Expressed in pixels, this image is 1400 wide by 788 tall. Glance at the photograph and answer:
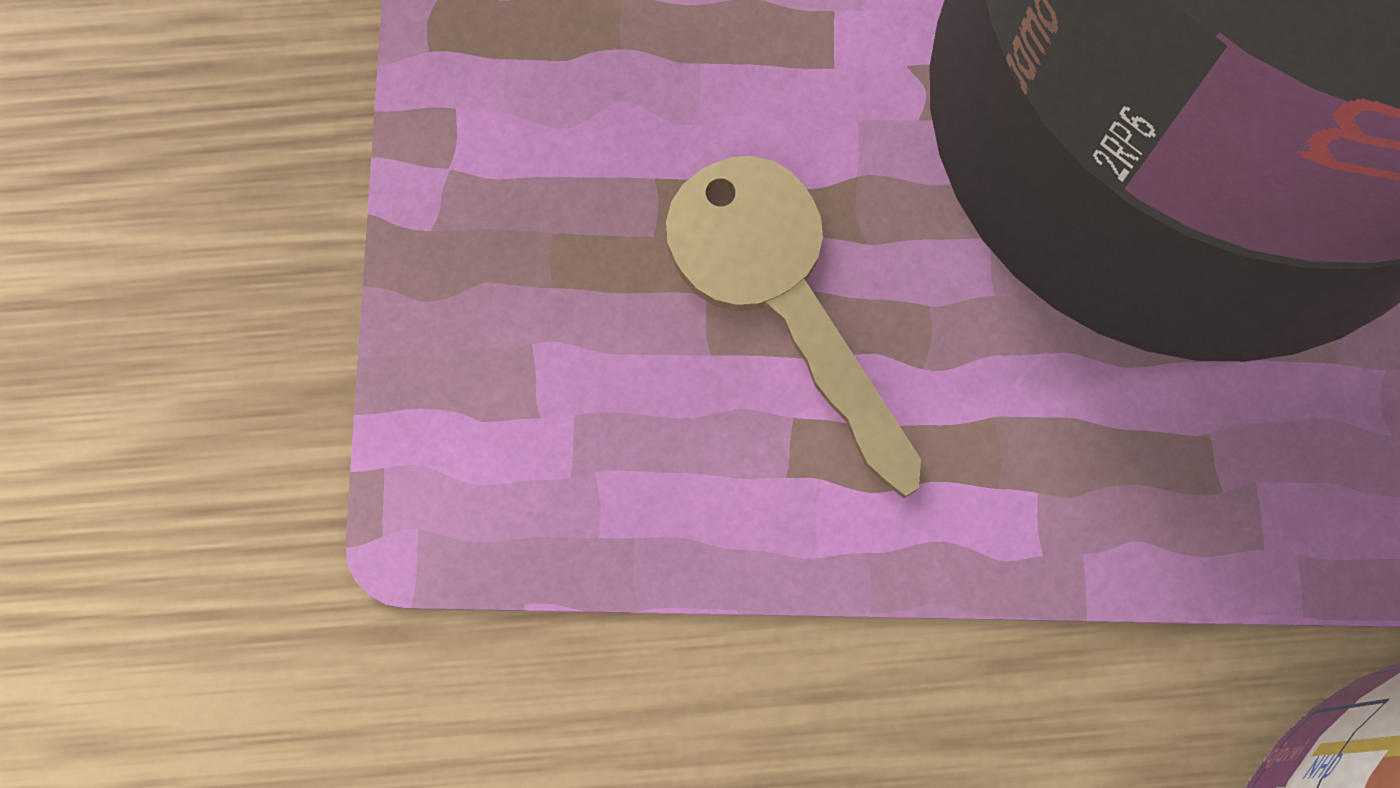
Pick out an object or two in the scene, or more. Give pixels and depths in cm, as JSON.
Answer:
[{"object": "key", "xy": [773, 274], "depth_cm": 22.4}]

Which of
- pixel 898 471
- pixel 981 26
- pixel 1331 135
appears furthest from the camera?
pixel 898 471

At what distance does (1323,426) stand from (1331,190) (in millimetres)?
66

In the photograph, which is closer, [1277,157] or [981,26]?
[1277,157]

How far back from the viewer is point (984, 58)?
0.652ft

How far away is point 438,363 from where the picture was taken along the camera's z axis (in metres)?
0.223

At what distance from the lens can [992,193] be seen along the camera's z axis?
0.216 m

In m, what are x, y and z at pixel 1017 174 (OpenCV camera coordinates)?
(0.038, -0.026, 0.205)

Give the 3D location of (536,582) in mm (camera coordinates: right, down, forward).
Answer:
(-21, 24, 217)

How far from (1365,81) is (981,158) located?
72mm

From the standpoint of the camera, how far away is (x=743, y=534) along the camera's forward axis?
0.218 m

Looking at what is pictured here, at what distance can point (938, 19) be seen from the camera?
0.234 metres

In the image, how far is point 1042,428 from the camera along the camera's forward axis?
22.2cm

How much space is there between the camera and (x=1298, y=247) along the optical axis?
0.181 m

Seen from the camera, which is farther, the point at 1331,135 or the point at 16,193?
the point at 16,193

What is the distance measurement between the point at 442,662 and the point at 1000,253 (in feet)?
0.295

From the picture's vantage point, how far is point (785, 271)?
0.734 ft

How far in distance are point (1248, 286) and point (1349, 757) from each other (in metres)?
0.053
